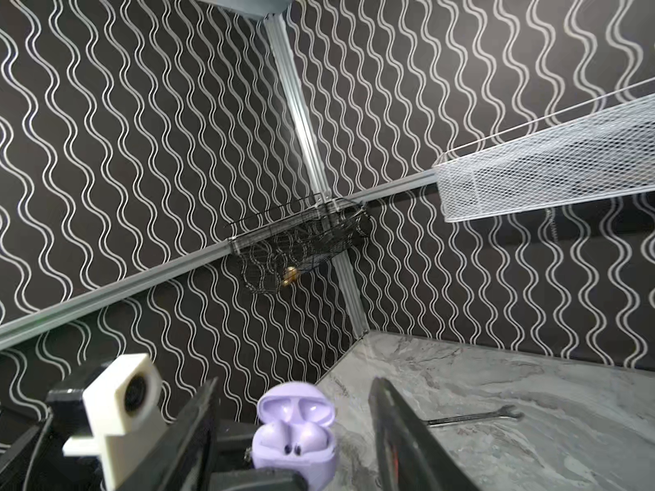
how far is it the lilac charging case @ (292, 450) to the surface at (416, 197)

654 millimeters

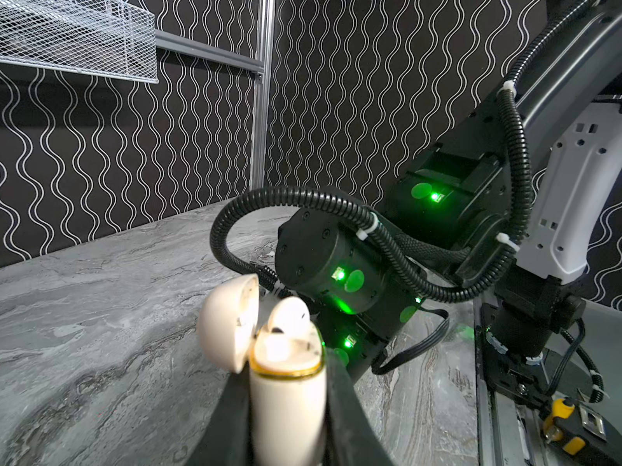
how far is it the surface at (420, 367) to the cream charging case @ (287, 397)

387 millimeters

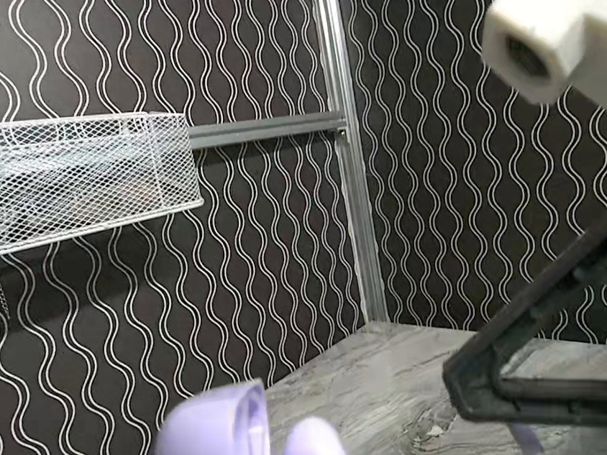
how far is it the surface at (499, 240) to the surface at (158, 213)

574 millimeters

